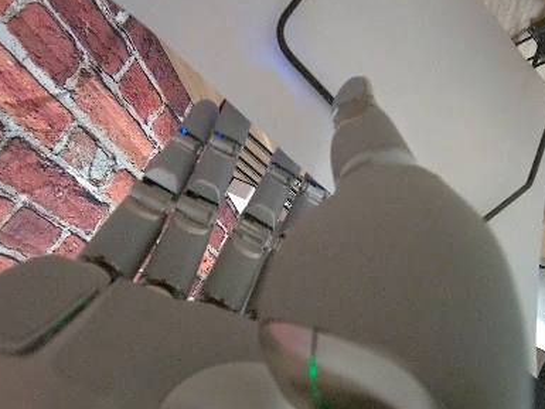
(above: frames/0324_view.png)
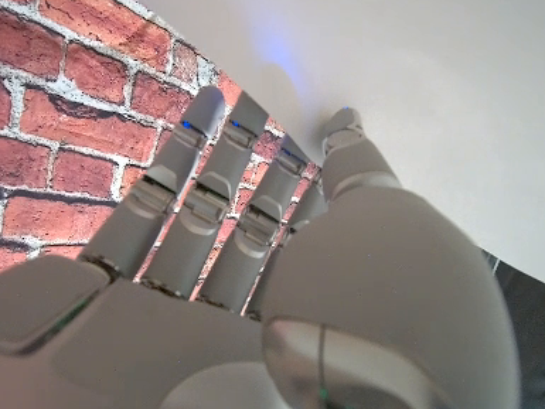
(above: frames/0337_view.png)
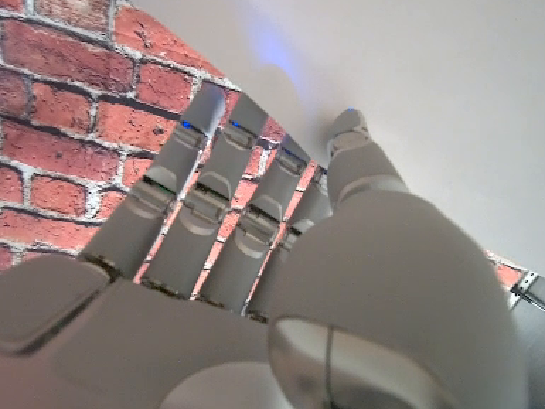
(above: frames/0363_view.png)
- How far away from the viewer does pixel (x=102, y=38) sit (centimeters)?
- 47.4cm
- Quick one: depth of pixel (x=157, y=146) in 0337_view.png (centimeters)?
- 54.6cm
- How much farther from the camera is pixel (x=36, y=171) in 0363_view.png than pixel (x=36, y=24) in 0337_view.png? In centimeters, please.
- 11.2cm
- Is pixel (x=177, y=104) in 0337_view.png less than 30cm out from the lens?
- nope
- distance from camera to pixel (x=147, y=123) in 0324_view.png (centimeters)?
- 57.9cm
